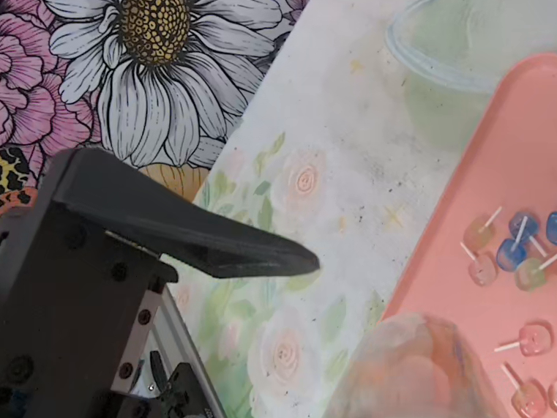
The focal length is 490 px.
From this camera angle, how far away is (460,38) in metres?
0.454

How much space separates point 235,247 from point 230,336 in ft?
1.487

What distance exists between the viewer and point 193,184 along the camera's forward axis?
77.2cm

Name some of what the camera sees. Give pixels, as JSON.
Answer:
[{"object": "clear jar", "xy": [395, 376]}]

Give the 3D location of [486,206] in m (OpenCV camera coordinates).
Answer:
(0.172, -0.002, 0.378)

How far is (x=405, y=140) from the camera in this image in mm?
473

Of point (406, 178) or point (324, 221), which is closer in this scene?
point (406, 178)

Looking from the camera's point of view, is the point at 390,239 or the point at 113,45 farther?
the point at 113,45

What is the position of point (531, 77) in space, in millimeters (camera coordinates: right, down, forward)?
(213, -105, 378)

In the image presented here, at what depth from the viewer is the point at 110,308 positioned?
20.1cm

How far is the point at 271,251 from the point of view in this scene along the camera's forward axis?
6.28 inches

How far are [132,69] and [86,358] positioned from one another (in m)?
0.526

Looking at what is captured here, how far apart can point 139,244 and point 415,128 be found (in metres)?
0.337

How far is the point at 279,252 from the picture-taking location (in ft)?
0.522

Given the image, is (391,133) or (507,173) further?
(391,133)

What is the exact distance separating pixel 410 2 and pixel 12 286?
0.471 metres

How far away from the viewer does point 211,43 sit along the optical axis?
68.8 cm

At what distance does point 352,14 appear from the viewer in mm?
593
